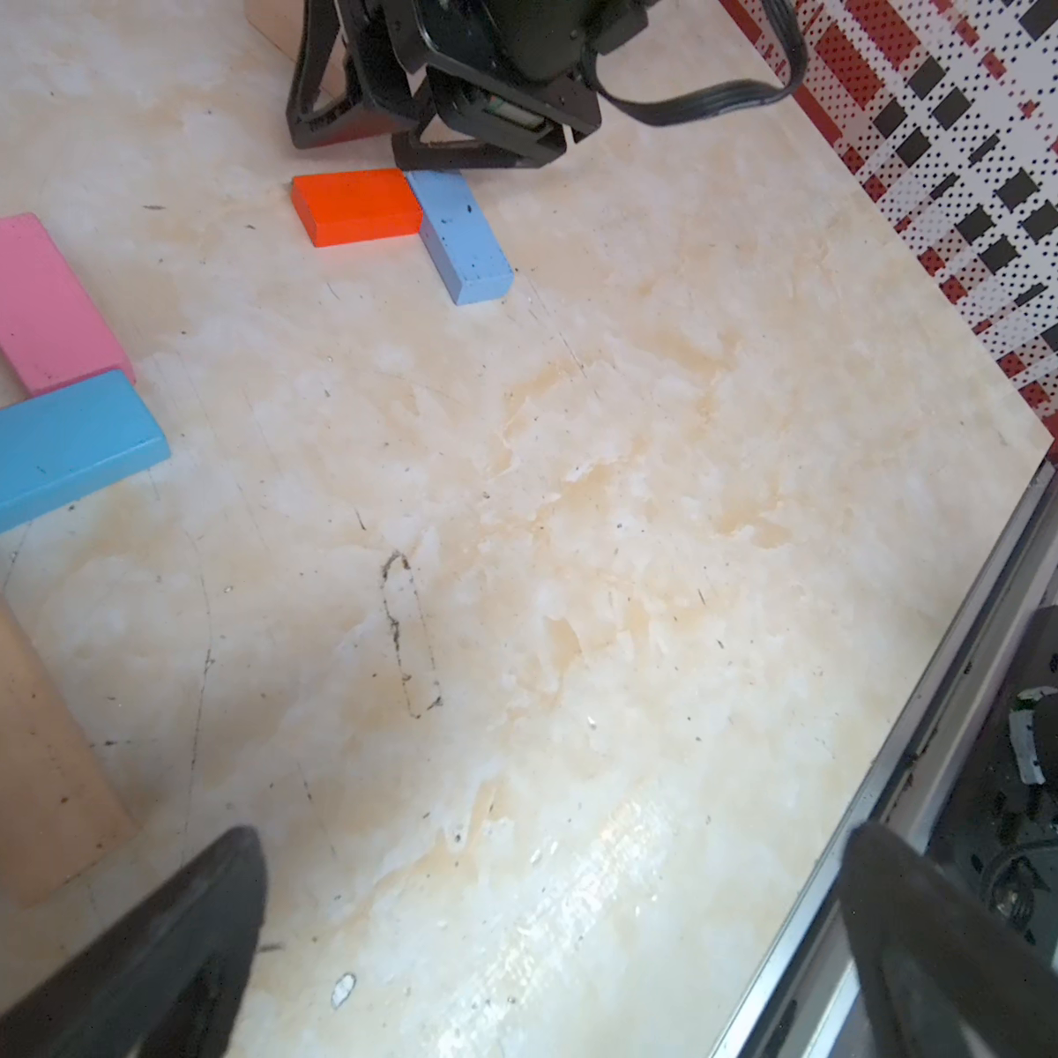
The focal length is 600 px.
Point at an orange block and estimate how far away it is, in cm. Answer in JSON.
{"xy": [352, 207], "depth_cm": 25.7}
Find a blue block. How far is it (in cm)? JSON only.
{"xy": [28, 457], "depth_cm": 17.7}
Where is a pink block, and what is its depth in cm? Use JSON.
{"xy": [28, 295], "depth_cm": 19.1}
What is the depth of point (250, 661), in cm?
19.4
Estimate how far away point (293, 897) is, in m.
0.177
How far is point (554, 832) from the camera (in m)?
0.214
